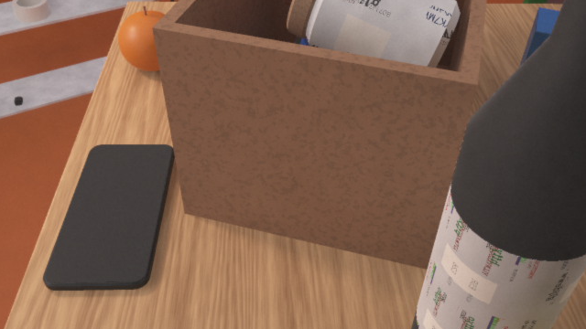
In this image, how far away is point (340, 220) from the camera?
427 mm

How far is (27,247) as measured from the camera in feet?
5.221

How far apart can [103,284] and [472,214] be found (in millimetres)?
274

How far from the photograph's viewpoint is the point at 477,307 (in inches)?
11.40

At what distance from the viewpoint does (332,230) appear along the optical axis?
43.7 centimetres

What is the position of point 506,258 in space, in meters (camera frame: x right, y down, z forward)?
(0.098, 0.043, 0.259)

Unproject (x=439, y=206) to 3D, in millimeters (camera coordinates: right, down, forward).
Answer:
(100, 29, 389)

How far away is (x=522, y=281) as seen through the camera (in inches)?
10.42

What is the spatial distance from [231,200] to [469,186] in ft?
0.752

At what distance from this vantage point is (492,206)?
249 millimetres

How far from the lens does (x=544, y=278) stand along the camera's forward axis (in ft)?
0.858

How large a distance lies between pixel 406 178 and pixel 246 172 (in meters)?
0.117

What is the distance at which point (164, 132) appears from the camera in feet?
1.818

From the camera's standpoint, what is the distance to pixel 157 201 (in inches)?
18.70

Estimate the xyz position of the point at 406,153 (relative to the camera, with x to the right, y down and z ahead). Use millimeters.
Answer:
(74, -7, 368)
